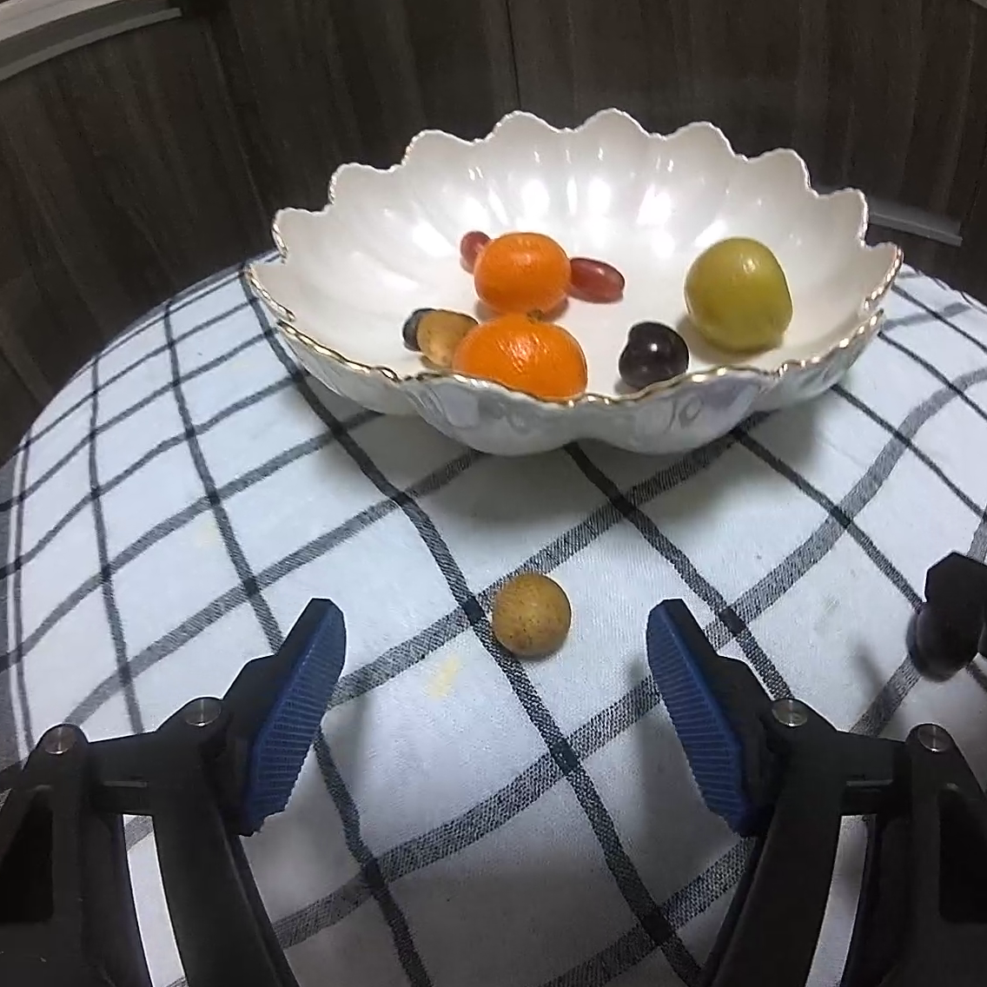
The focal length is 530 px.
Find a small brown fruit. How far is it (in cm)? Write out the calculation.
Pixel: (533, 612)
Edges: (531, 572), (531, 656)
Size in the image = 656 - 572 = 84 px
Real size ~ 2.3 cm
Depth = focal length * real size / size in the image = 530 * 2.3 / 84 = 14.5 cm
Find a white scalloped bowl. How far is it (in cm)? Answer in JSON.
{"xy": [629, 196], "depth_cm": 30.1}
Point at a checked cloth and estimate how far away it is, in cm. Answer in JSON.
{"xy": [493, 828], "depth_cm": 11.5}
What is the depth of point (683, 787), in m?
0.12
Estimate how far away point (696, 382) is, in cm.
11.5
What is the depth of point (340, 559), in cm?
17.6
